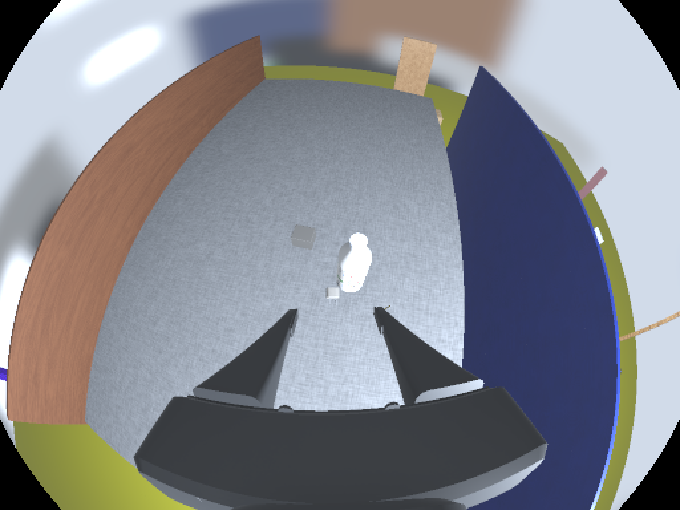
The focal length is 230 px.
Relative to the gripper, the block at pixel <303, 237> is on the left.
The lateral move that lines the hand up with the charger at pixel <332, 292> is 0.4 cm left.
Of the bottle at pixel <353, 263> and the spot at <323, 298>, the one with less distance to the fingertips is the bottle at pixel <353, 263>.
My fingers reach the spot at <351, 389> once I move 3.3 cm right, 30.4 cm down and 21.8 cm forward.
Along the tool axis, the charger at pixel <332, 292> sits beyond the tool tip by 34.3 cm.
Distance from the claw tips to the spot at <288, 266> is estimated at 42.6 cm.
The distance from the camera to the block at pixel <303, 237> is 55.8 cm.
